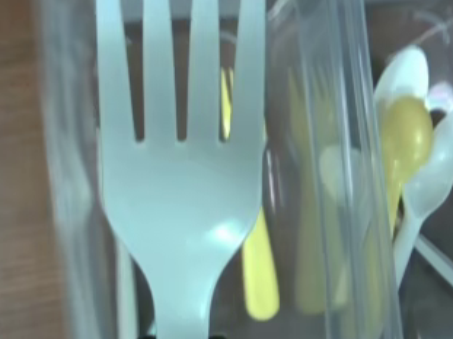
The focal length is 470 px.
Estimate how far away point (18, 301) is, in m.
0.300
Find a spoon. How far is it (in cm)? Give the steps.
Position in the image: (408, 121)
Edges: (383, 163), (424, 163)
Span in pixels = 424 - 383 = 41 px
Real span ≈ 2.6 cm
Depth = focal length × real span / span in pixels = 470 × 2.6 / 41 = 29.8 cm
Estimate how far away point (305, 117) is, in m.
0.314
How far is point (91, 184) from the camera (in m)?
0.303
